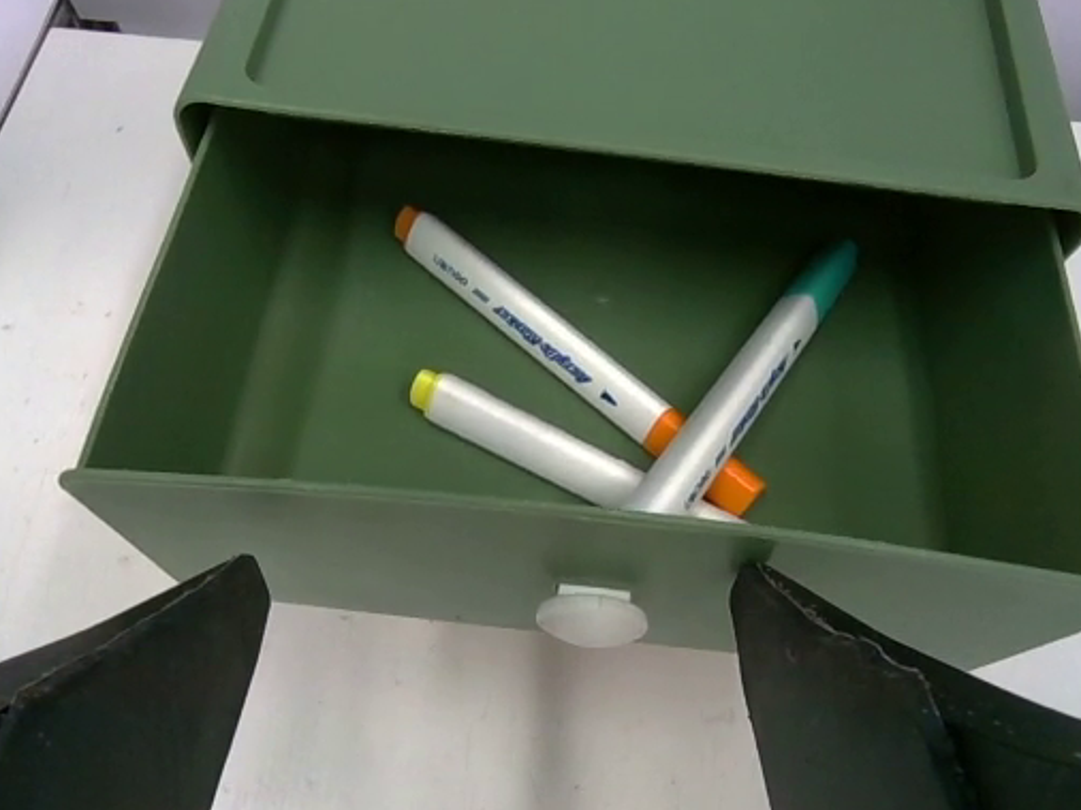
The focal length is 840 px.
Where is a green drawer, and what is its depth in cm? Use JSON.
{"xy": [928, 454], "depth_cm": 21.2}
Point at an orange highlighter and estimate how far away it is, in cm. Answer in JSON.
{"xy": [443, 253], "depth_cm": 22.3}
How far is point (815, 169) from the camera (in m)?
0.17
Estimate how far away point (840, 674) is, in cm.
10.0
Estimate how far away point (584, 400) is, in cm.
21.7
